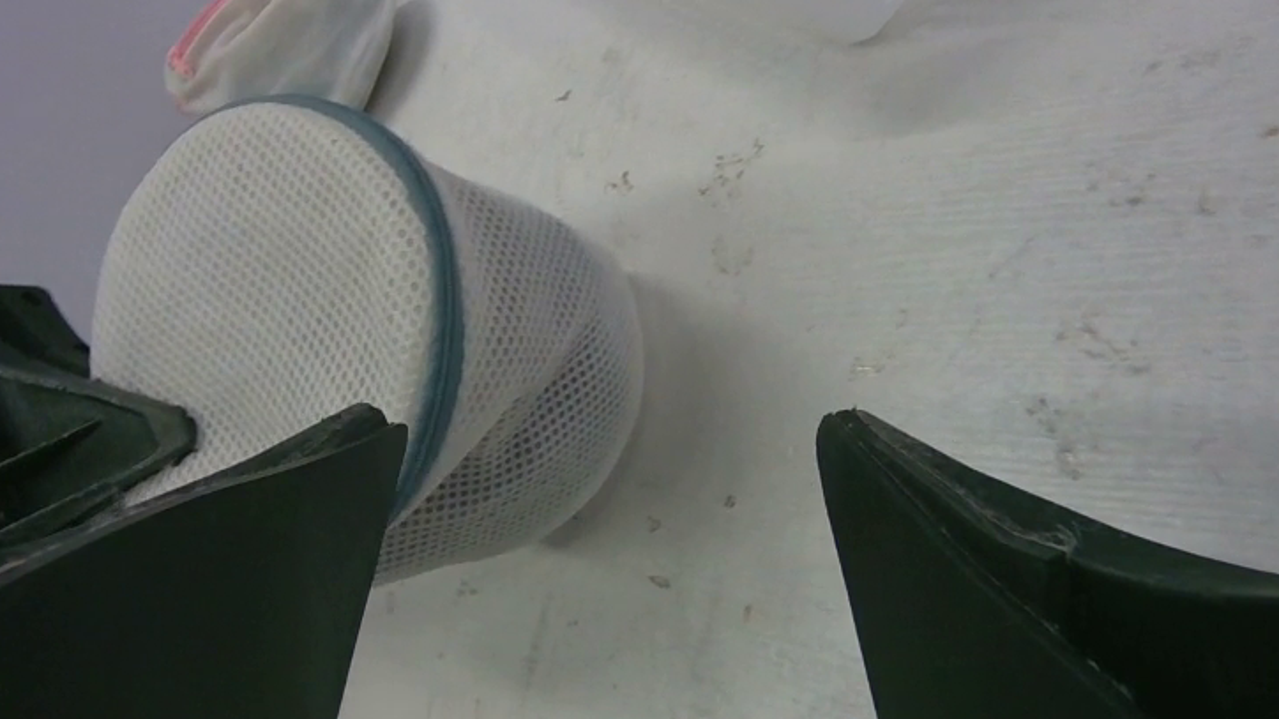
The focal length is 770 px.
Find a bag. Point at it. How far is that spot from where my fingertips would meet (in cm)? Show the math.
Where the fingertips would meet: at (606, 421), depth ≈ 14.9 cm
Bag: at (327, 276), depth ≈ 23.4 cm
Forward = object depth - fingertip depth = 23.4 - 14.9 = 8.5 cm
Right of the fingertips ≈ -8.7 cm
Down from the fingertips ≈ -3.4 cm
Distance = sqrt(forward^2 + right^2 + down^2) = sqrt(8.5^2 + (-8.7)^2 + (-3.4)^2) = 12.6 cm
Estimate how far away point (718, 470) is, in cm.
31.8
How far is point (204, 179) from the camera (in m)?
0.251
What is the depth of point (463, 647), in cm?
37.0
